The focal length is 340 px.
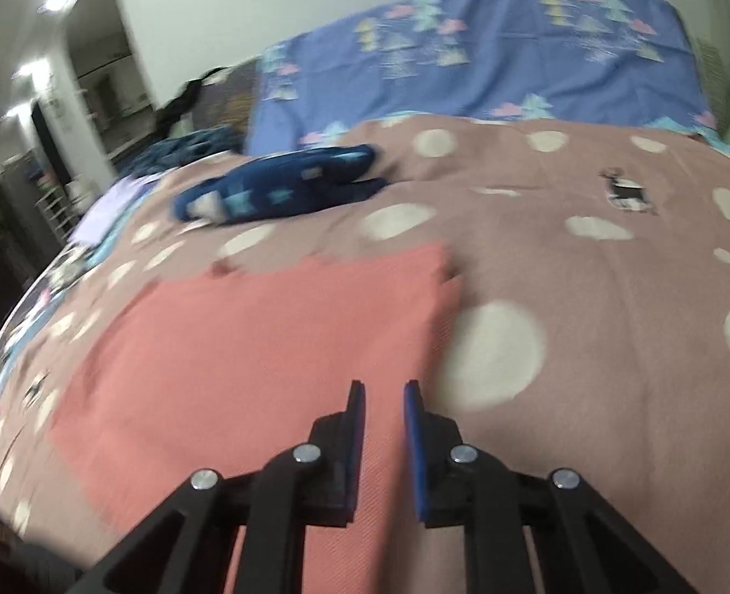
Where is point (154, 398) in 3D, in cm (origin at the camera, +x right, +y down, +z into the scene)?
(-18.5, 8.6, 24.1)

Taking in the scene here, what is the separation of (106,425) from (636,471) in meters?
0.400

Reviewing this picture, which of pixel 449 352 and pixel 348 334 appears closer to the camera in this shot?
pixel 449 352

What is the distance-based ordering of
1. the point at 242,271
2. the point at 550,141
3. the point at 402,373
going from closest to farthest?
the point at 402,373 < the point at 242,271 < the point at 550,141

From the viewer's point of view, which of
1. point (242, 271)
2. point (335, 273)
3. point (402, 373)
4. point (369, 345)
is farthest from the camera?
point (242, 271)

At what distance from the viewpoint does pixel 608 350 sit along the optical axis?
0.150 m

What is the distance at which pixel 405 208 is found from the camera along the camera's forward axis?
0.344m

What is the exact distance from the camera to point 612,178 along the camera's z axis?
1.212 ft

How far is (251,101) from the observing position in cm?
108.9

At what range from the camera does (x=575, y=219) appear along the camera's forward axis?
275 mm

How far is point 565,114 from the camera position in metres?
0.658

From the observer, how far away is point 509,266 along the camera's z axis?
22.5 cm

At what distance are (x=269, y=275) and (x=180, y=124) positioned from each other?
147.1cm

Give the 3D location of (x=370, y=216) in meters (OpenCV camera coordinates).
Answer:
(0.005, -0.083, 0.342)

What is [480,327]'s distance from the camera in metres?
0.194

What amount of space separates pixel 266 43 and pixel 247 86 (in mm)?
240

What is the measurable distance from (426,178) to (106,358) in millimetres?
533

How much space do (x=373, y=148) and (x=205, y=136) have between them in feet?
3.119

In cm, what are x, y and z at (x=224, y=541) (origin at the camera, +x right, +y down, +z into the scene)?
(-3.3, 5.6, 5.7)

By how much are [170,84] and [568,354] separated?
2154 mm

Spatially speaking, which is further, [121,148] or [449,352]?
[121,148]

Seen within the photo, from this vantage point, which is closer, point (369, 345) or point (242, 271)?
point (369, 345)

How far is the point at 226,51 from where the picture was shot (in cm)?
115.5
